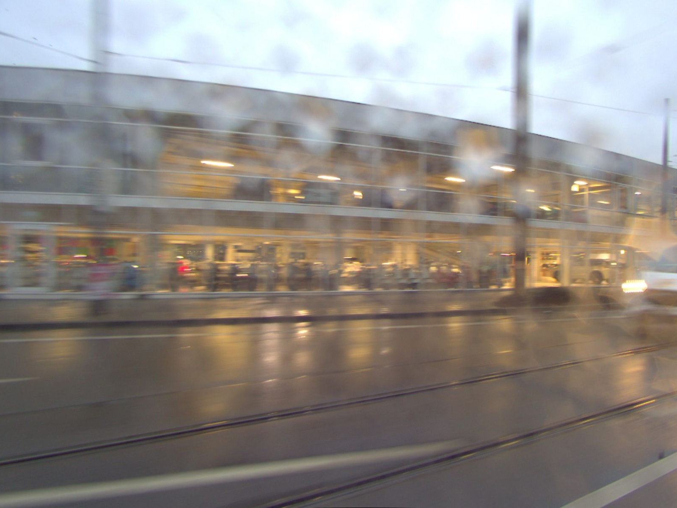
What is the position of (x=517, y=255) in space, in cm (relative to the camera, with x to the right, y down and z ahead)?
(586, 6, 1325)

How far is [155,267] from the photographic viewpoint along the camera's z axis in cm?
1536

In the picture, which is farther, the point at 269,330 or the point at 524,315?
the point at 269,330

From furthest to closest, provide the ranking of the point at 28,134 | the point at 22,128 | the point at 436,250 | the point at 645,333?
the point at 436,250 > the point at 28,134 > the point at 22,128 > the point at 645,333

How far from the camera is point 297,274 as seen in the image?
1554cm

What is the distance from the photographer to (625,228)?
22.4m

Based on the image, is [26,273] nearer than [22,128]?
Yes

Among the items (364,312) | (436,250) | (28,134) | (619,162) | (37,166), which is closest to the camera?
(364,312)

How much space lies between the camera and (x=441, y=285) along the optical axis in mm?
17130

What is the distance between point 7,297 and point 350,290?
11.1m

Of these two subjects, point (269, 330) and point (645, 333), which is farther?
point (269, 330)

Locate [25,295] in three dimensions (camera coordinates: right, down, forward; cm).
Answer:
(-996, 128, 1397)

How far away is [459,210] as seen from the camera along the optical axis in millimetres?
17451

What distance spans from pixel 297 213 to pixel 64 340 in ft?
28.2

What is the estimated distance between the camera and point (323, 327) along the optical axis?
618 inches

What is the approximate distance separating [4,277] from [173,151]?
25.6 ft

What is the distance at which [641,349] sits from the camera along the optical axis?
340 inches

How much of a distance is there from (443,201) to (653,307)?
32.0 feet

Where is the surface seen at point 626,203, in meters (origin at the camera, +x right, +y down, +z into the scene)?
(16.10, -2.71, 22.36)

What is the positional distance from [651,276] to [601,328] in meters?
1.60

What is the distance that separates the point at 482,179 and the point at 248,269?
17.2m

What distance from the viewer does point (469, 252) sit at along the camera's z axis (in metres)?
19.1

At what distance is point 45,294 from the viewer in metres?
14.0
